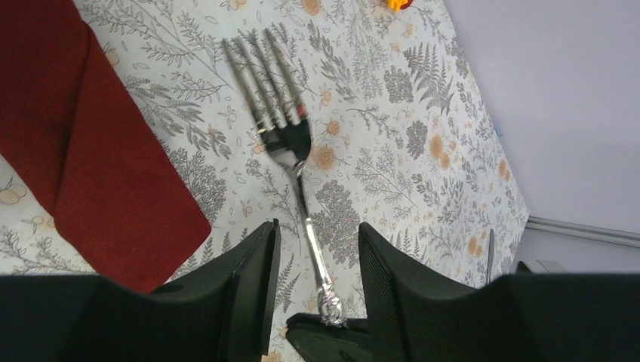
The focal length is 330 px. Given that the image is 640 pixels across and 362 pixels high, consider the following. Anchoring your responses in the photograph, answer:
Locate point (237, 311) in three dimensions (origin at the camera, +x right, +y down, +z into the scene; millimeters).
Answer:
(-19, 29, 74)

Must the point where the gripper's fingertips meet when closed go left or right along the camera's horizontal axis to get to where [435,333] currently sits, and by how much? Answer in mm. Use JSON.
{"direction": "right", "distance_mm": 21}

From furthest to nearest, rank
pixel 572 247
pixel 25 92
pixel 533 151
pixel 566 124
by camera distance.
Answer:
1. pixel 572 247
2. pixel 533 151
3. pixel 566 124
4. pixel 25 92

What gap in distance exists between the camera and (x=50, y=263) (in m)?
0.235

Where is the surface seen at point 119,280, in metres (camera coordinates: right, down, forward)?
(-0.150, 0.071, 0.239)

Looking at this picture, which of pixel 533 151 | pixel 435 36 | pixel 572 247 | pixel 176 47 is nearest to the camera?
pixel 176 47

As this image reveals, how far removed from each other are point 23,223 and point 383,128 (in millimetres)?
393

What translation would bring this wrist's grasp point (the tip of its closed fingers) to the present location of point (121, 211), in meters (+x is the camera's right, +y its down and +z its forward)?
(-0.147, 0.002, 0.091)

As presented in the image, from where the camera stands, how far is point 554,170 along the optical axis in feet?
2.359

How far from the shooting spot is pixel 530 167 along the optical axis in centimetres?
75.2

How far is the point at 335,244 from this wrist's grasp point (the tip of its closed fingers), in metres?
0.279

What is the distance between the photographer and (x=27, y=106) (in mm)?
202

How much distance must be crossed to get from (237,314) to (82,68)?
0.233m

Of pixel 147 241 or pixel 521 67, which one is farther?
pixel 521 67

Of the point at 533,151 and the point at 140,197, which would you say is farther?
the point at 533,151

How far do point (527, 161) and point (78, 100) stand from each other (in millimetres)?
822

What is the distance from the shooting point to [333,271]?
42.5cm

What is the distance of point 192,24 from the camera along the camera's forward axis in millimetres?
282

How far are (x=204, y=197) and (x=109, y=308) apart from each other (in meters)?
0.283

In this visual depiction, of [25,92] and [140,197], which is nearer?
[25,92]

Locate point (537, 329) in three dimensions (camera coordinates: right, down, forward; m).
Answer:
(0.021, 0.014, 0.031)

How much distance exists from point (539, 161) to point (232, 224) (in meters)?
0.703

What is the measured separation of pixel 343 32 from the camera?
393 millimetres

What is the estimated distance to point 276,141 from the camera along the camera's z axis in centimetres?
16.3

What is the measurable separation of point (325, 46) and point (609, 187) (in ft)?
2.275

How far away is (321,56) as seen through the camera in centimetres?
37.7

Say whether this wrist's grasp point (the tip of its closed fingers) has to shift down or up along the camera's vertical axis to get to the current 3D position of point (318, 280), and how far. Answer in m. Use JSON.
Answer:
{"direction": "down", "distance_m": 0.039}
